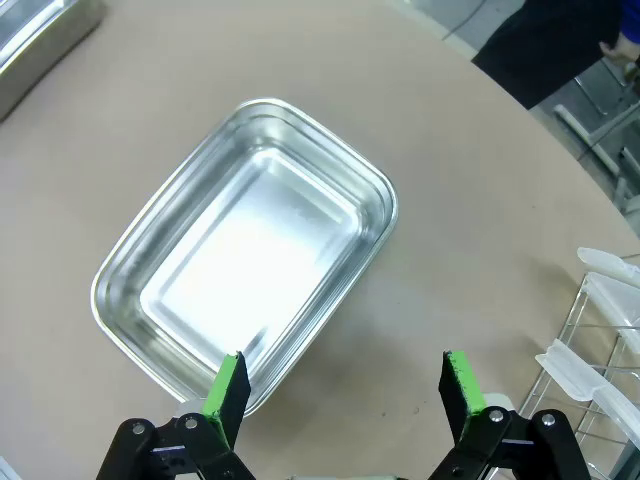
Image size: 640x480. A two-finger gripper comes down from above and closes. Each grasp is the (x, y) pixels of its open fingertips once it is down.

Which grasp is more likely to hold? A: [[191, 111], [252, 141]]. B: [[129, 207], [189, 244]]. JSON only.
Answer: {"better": "B", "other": "off_balance"}

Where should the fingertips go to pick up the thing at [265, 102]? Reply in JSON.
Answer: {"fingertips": [[297, 302], [335, 330]]}

